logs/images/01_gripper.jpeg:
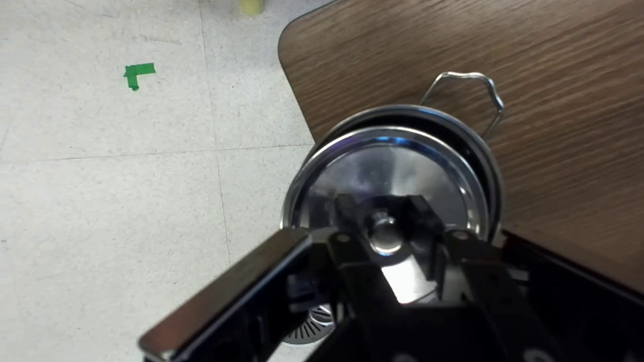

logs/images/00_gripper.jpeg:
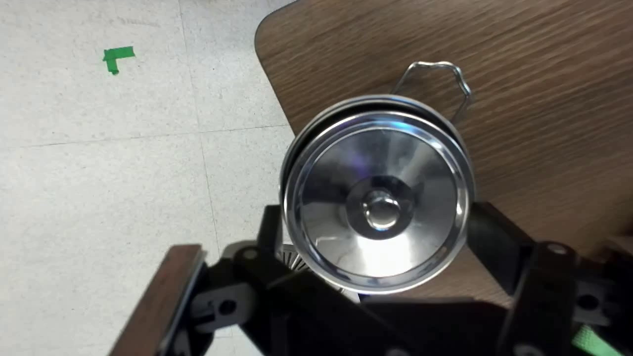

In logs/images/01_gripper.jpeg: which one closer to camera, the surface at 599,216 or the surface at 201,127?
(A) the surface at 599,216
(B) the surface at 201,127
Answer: (A)
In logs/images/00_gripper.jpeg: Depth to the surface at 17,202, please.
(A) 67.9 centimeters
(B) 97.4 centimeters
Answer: (B)
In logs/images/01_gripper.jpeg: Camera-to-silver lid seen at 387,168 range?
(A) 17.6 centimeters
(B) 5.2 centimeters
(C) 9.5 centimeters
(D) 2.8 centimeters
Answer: (A)
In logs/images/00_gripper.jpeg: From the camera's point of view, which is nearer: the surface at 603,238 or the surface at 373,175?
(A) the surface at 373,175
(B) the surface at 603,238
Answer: (A)
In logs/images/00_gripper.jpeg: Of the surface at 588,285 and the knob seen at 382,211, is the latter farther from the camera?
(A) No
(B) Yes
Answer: (B)
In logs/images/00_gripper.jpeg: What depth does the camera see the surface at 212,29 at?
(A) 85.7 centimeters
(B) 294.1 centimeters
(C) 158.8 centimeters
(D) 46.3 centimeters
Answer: (A)
